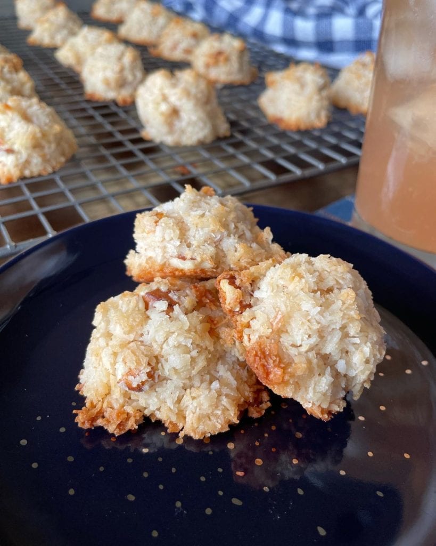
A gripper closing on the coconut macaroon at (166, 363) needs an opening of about 4 centimeters.
